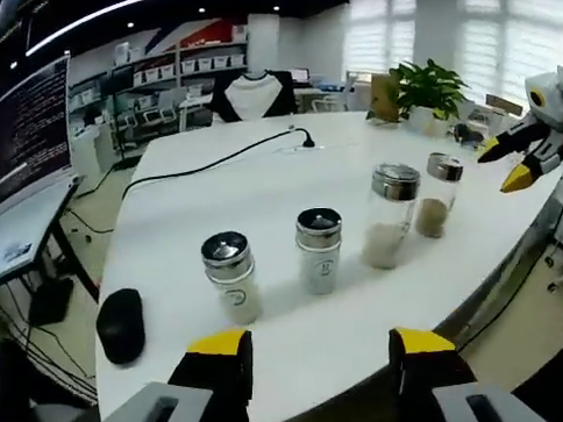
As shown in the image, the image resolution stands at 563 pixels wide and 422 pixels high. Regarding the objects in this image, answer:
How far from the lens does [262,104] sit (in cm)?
126.0

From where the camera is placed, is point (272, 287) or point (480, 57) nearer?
point (272, 287)

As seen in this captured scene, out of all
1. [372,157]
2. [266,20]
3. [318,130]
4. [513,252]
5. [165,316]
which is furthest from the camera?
[266,20]

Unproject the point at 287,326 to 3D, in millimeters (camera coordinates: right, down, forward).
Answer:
(3, 116, 228)

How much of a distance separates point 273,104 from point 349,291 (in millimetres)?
1215

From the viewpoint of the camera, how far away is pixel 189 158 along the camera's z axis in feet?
2.32

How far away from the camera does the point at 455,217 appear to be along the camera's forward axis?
0.36m

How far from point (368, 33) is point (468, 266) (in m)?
4.12

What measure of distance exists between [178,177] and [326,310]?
505mm

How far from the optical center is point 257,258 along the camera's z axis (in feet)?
1.05

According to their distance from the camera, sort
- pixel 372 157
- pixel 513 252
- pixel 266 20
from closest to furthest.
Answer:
pixel 513 252
pixel 372 157
pixel 266 20

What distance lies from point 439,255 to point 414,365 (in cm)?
28.6

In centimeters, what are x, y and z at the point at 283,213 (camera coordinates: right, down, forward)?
(0.3, 0.4, 40.9)

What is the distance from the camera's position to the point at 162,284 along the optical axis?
0.934ft

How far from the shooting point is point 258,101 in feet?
4.13

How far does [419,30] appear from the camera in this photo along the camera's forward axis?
210.1cm

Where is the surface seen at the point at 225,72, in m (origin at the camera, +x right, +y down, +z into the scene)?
(-1.255, -2.804, 4.355)

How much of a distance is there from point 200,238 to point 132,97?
5.23m

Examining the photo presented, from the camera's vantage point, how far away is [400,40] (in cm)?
244.7

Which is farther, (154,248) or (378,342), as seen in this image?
(154,248)

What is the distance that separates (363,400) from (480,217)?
0.78 m

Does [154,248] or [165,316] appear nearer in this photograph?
[165,316]

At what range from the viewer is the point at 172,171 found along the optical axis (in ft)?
2.05
